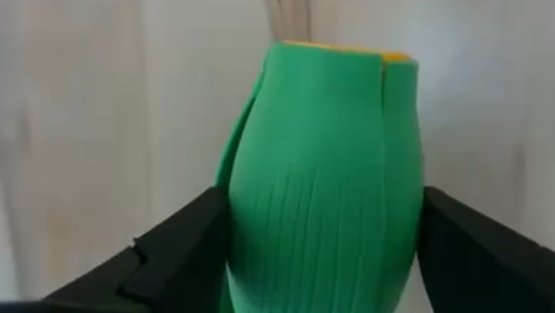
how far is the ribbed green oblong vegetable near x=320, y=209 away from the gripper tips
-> 0.015 m
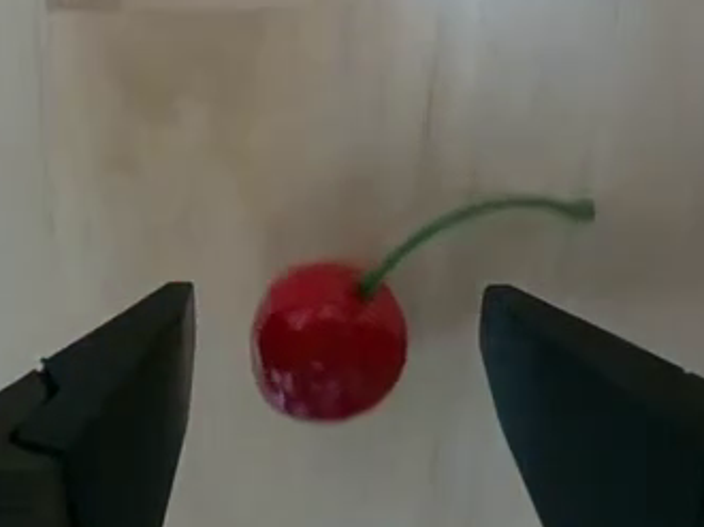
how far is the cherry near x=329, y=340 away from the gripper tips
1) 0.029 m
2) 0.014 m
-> 2)
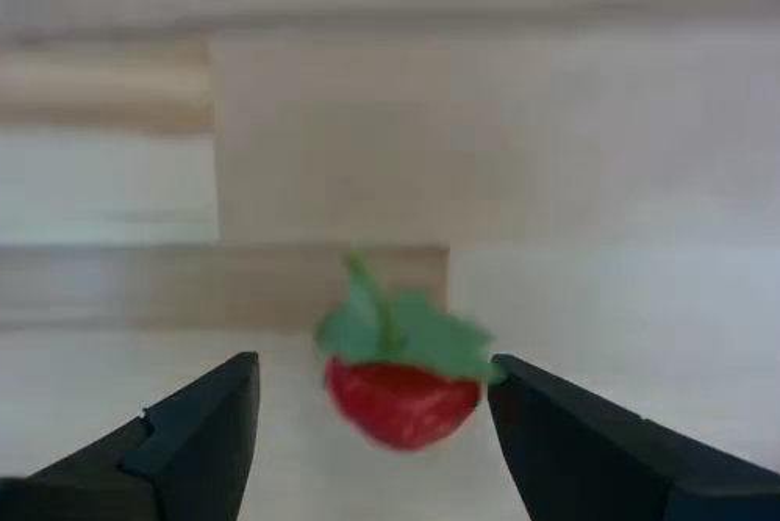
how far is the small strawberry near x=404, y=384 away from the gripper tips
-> 0.012 m
